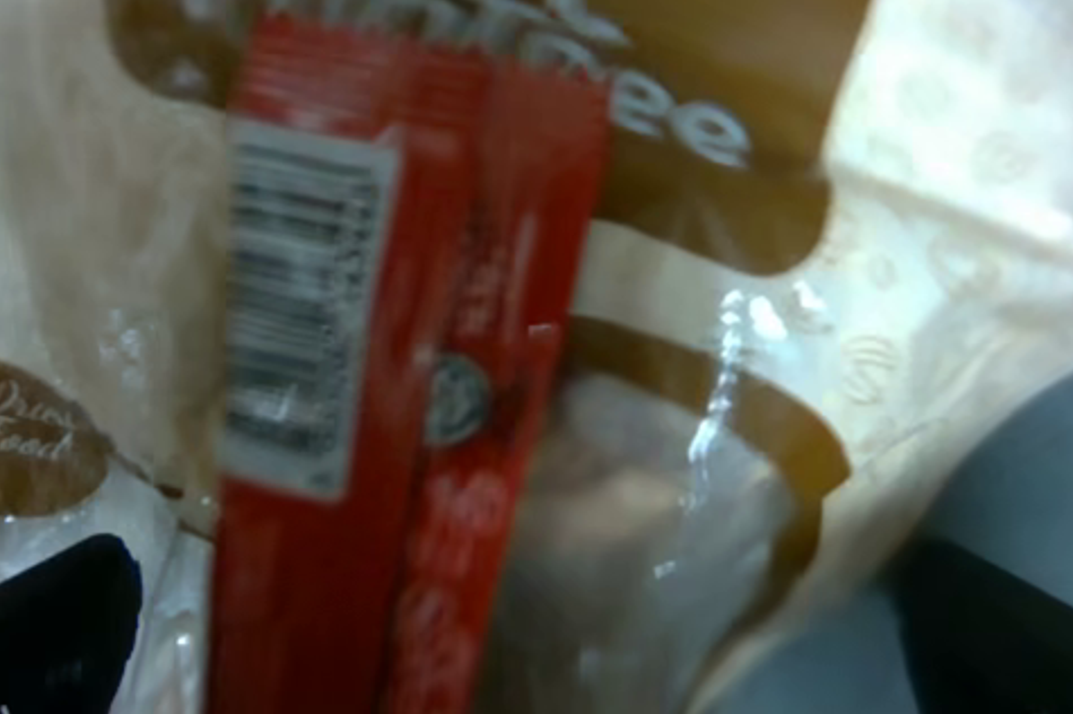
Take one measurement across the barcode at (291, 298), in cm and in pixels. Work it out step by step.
Real span ≈ 3.1 cm
Opposite edges: (262, 482), (318, 136)
Span in pixels = √((318 − 262)² + (482 − 136)²) = 351 px
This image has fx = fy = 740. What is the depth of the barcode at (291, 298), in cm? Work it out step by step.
Depth = focal length × real span ÷ span in pixels = 740 × 3.1 ÷ 351 = 6.5 cm
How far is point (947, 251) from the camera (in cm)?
7.5
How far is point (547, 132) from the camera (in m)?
0.062
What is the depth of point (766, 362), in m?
0.075
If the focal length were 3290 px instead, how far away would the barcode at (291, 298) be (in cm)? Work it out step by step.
Depth = focal length × real span ÷ span in pixels = 3290 × 3.1 ÷ 351 = 29.1 cm
